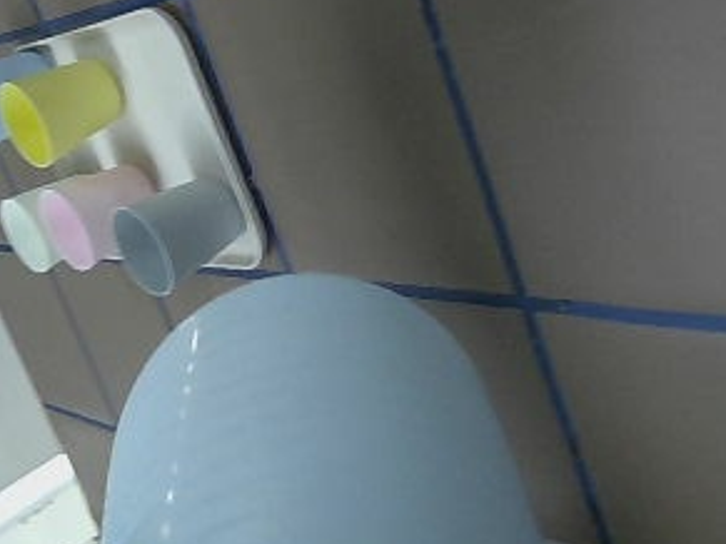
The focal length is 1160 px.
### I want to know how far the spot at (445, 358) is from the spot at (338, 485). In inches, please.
2 inches or so.

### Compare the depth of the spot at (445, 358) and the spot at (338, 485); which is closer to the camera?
It looks like the spot at (338, 485) is nearer.

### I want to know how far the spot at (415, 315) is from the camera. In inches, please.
I'd say 8 inches.

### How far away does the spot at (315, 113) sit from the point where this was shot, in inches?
Approximately 31 inches.

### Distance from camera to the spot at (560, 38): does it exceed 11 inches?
yes

